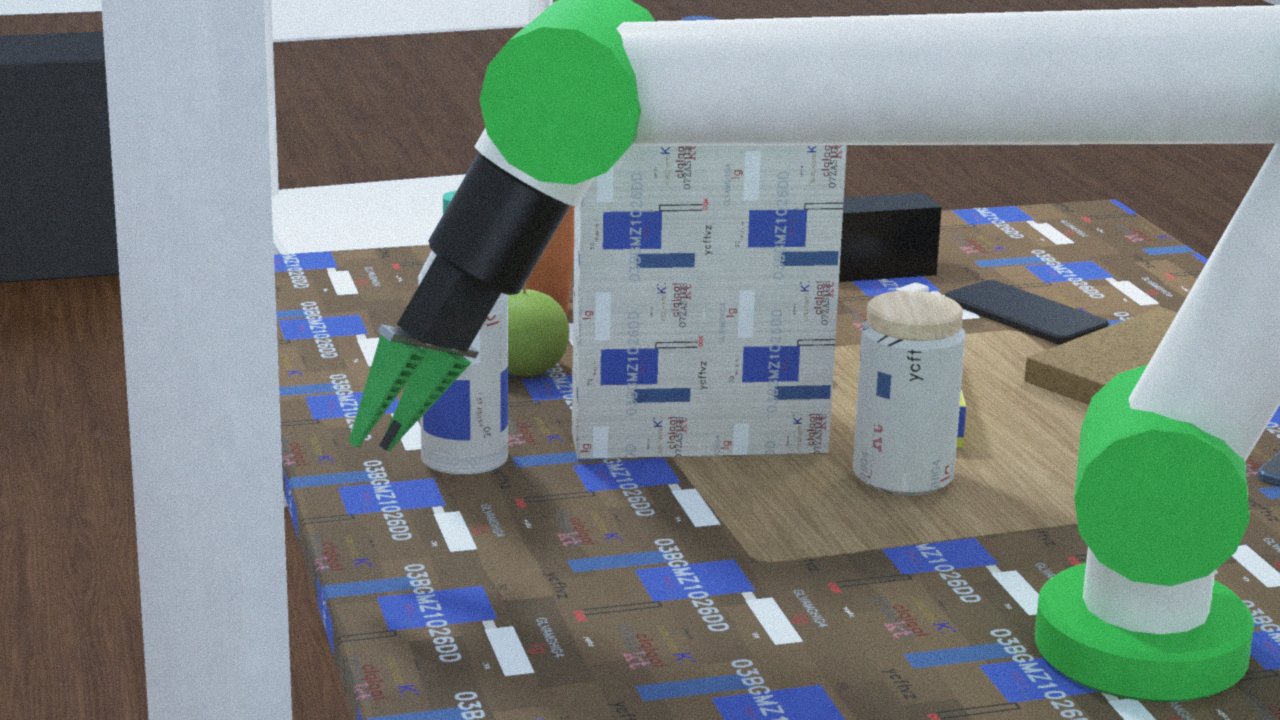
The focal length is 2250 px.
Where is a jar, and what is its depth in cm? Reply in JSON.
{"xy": [909, 392], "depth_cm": 165.1}
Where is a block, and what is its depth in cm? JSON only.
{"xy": [889, 237], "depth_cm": 213.0}
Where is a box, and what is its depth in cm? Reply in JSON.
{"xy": [707, 302], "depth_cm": 169.9}
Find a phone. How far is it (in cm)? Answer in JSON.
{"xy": [1026, 311], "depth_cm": 204.6}
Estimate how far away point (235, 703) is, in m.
1.10
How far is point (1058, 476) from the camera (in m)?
1.73
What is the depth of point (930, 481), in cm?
168.1
